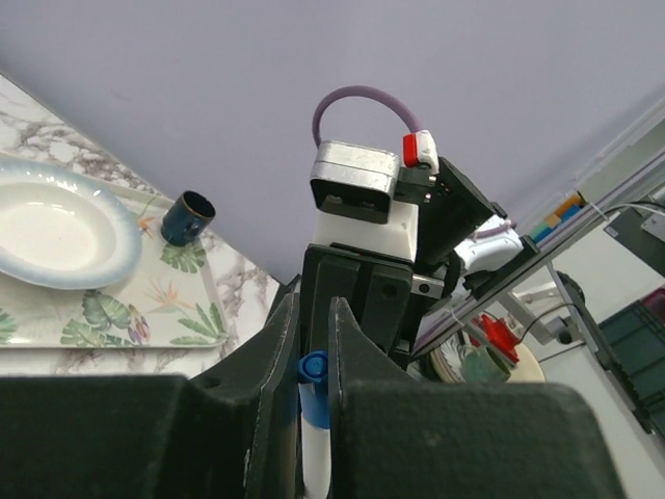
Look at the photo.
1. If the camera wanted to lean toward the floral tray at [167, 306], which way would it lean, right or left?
left
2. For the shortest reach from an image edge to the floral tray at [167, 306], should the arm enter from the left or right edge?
left
